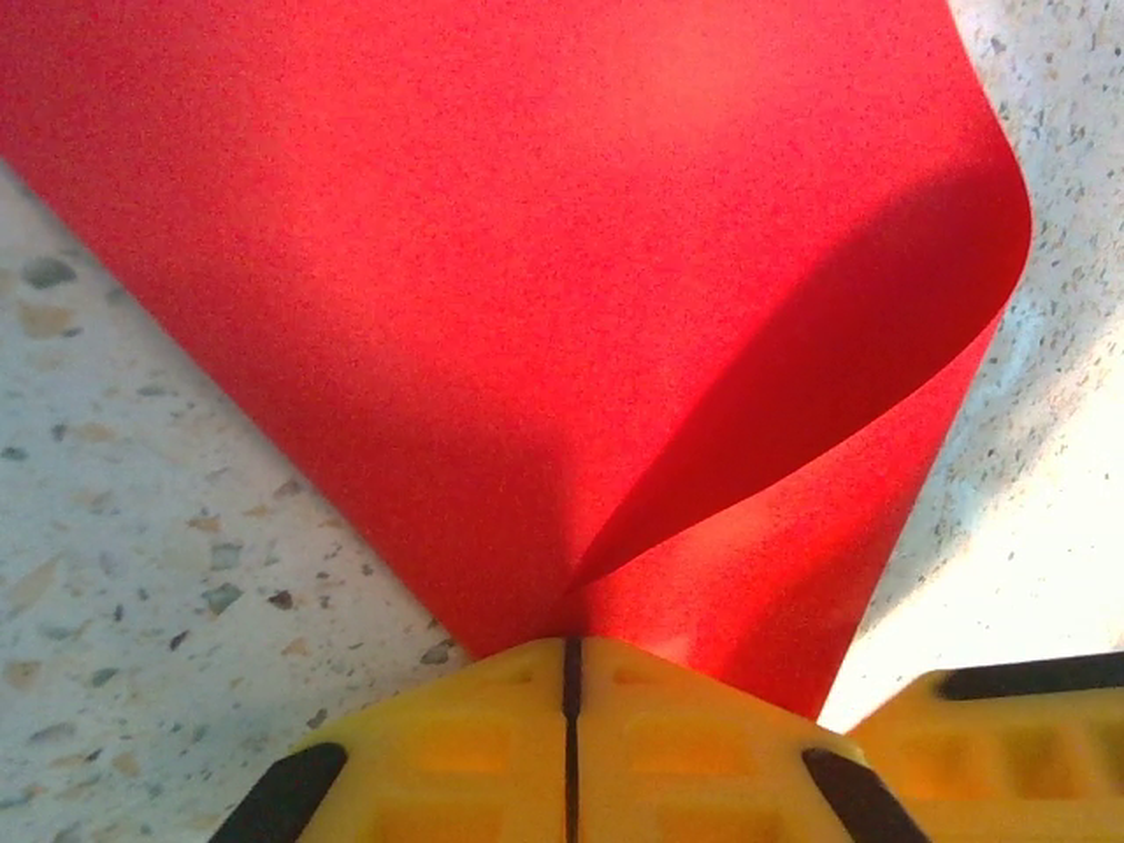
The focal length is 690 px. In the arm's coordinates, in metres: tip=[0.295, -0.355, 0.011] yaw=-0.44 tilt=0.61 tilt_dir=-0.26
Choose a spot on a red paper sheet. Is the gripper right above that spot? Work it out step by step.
Red paper sheet: at (610, 297)
Going straight down, the gripper lands at: (567, 667)
Gap right in the picture ≈ 0.006 m
Gap up in the picture ≈ 0.050 m
Picture right, in the arm's axes = (cos(yaw), sin(yaw)) = (cos(-0.44), sin(-0.44)) = (0.905, -0.426)
Picture up, in the arm's axes = (-sin(yaw), cos(yaw)) = (0.426, 0.905)
Move = gap right · picture right + gap up · picture up = 0.006 · (0.905, -0.426) + 0.050 · (0.426, 0.905) = (0.027, 0.043) m
Target = tip + move = (0.295, -0.355) + (0.027, 0.043) = (0.322, -0.312) m
Distance to move = √(0.027² + 0.043²) = 0.051 m
Lined up (within 0.02 m)? 0.051 ≥ 0.02, so no
